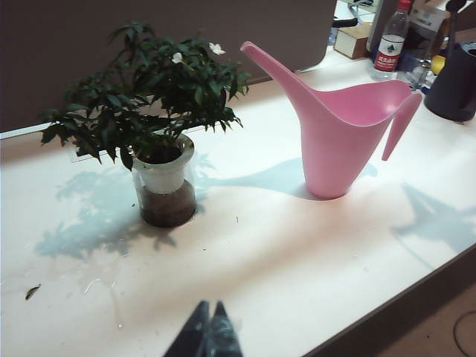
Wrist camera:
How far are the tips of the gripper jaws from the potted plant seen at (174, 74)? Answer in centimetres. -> 35.5 centimetres
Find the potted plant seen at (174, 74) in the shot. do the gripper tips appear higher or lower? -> lower
